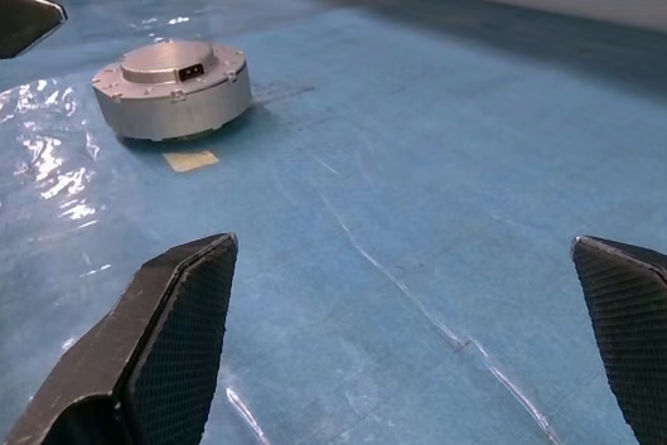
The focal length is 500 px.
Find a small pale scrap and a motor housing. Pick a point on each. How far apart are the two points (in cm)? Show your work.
Small pale scrap: pixel (192, 161), depth: about 28.9 cm
Motor housing: pixel (173, 91), depth: about 28.7 cm
Offset across the image: about 4.2 cm
Depth offset = 28.9 - 28.7 = 0.2 cm
Straight-line distance = sqrt(offset across the image^2 + depth offset^2) = sqrt(4.2^2 + 0.2^2) = 4.2 cm
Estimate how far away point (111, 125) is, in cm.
30.8
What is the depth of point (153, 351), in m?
0.06
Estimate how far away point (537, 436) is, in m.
0.14
